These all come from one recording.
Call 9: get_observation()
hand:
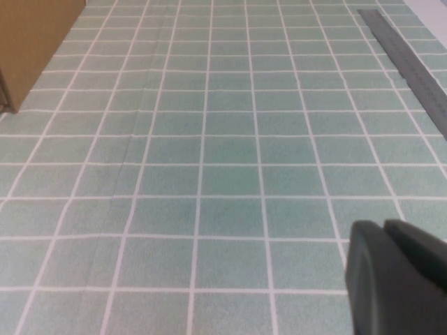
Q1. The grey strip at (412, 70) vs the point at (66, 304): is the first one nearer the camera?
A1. Nope

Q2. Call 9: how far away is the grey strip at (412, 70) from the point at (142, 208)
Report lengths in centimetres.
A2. 33.5

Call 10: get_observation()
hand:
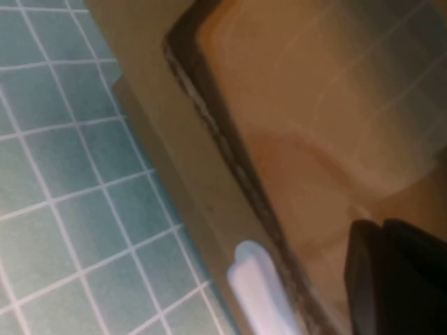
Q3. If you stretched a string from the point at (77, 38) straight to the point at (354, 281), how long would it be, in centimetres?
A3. 32.1

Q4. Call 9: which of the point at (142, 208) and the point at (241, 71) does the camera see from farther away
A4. point at (241, 71)

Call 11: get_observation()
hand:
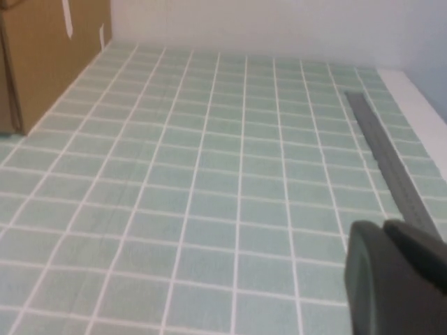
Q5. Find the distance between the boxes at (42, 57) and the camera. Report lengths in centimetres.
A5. 49.0

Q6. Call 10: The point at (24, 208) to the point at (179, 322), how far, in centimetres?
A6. 12.9

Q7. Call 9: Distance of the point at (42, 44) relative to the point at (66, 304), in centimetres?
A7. 34.2

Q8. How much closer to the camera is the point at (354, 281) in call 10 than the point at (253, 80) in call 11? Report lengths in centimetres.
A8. 56.9

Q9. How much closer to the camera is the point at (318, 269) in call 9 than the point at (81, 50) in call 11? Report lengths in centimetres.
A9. 35.1

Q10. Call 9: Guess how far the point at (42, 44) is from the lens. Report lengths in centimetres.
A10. 47.9

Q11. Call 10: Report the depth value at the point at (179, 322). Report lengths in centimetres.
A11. 29.8

